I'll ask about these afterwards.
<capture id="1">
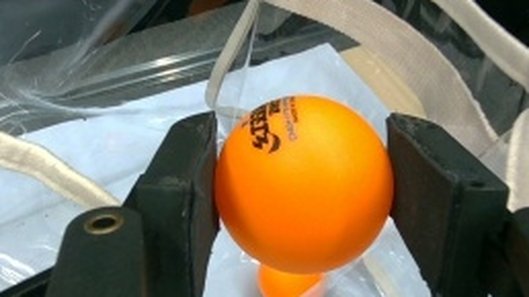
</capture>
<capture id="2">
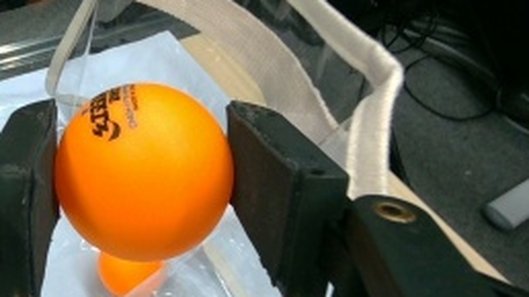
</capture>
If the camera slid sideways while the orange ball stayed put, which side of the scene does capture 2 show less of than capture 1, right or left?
left
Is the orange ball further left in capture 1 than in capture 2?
no
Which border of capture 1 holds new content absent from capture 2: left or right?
left
